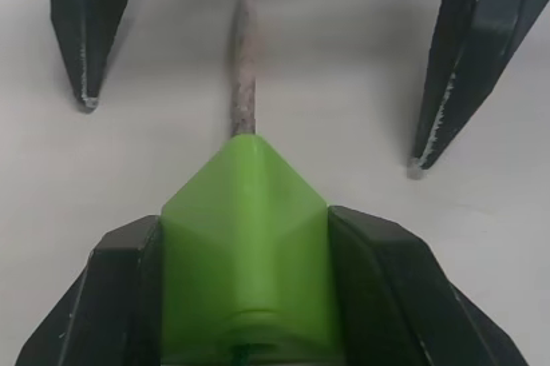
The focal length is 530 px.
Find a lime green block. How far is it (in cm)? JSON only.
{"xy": [244, 226], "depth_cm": 7.8}
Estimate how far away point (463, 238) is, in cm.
9.4
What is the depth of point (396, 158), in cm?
10.3
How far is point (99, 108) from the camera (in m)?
0.11
